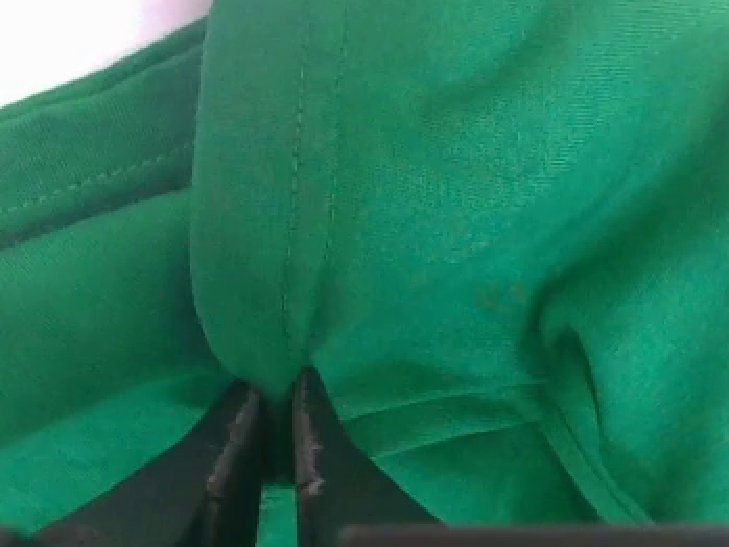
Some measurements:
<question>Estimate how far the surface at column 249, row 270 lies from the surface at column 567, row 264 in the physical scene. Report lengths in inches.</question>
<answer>roughly 2.2 inches</answer>
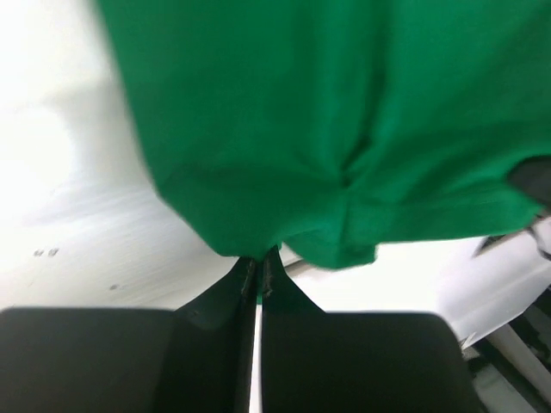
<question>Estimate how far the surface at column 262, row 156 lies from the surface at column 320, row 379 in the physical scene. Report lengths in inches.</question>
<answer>roughly 5.2 inches</answer>
